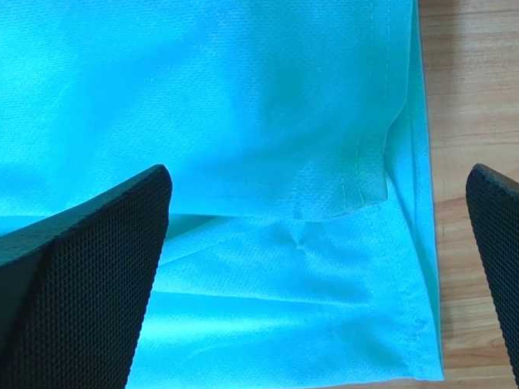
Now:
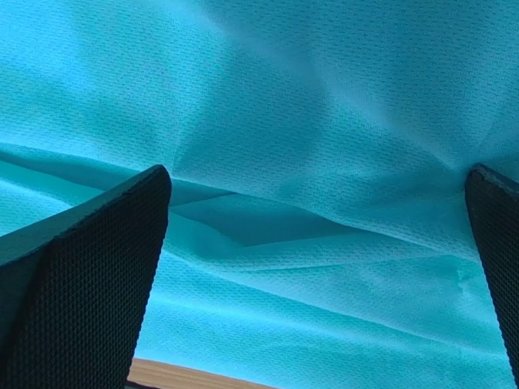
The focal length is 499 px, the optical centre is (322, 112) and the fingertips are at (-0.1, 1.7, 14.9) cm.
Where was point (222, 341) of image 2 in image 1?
[154, 362]
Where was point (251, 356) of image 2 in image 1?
[181, 369]
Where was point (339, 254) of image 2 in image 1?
[191, 243]
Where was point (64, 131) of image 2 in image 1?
out of view
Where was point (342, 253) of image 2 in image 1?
[193, 242]
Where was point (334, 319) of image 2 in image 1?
[229, 312]
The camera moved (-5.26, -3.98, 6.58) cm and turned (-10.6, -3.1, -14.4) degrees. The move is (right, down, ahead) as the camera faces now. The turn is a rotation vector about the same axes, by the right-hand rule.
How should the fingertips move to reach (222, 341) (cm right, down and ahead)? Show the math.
In image 1: (154, 362)
Lens distortion: small
Corrected for the turn = (154, 362) rotated by (10.6, 3.1, 14.4) degrees = (152, 212)
Parallax in y = 212 - 341 = -129 px
Pixels from centre = 212 - 112 = 100 px
Depth = (focal length * move down - pixels from centre * move ahead) / parallax = (499 * (-3.98) - 100 * 6.58) / (-129) = (-1986.02 - 658) / (-129) = -2644.02 / (-129) = 20.5 cm
Right of the camera = (x - centre x) * depth / focal length = (222 - 322) * 20.5 / 499 = -4.1 cm
Down from the camera = (y - centre y) * depth / focal length = (341 - 112) * 20.5 / 499 = 9.4 cm
From the fingertips = (right, down, depth) - fingertips = (-4.1, 9.4, 20.5) - (-0.1, 1.7, 14.9) = (-4.0, 7.7, 5.6) cm
Would the fingertips close on that exact spot? no
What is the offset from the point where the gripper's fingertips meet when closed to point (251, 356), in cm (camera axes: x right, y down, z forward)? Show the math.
In image 1: (181, 369)
Lens distortion: small
Corrected for the turn = (181, 369) rotated by (10.6, 3.1, 14.4) degrees = (174, 224)
Parallax in y = 224 - 356 = -132 px
Pixels from centre = 224 - 112 = 112 px
Depth = (focal length * move down - pixels from centre * move ahead) / parallax = (499 * (-3.98) - 112 * 6.58) / (-132) = (-1986.02 - 736.96) / (-132) = -2722.98 / (-132) = 20.6 cm
Right of the camera = (x - centre x) * depth / focal length = (251 - 322) * 20.6 / 499 = -2.9 cm
Down from the camera = (y - centre y) * depth / focal length = (356 - 112) * 20.6 / 499 = 10.1 cm
From the fingertips = (right, down, depth) - fingertips = (-2.9, 10.1, 20.6) - (-0.1, 1.7, 14.9) = (-2.8, 8.4, 5.7) cm
Would the fingertips close on that exact spot? no
